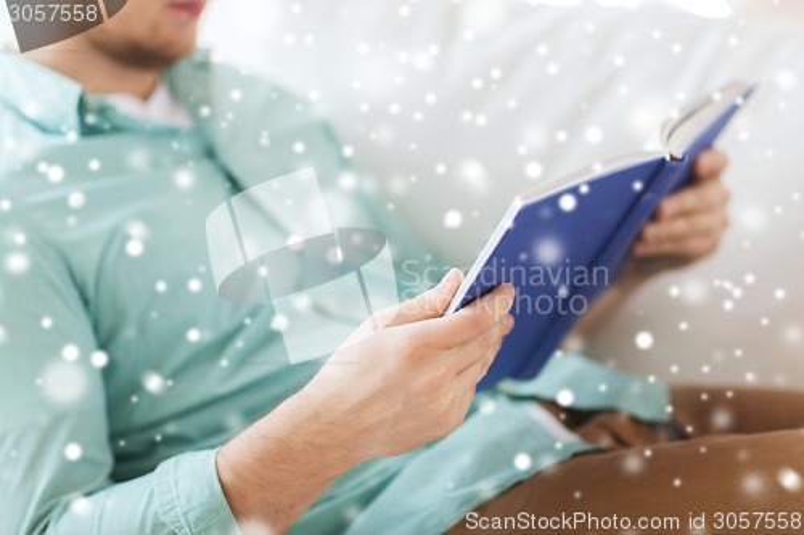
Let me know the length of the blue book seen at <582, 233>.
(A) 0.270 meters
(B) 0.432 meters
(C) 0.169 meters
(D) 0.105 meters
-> A
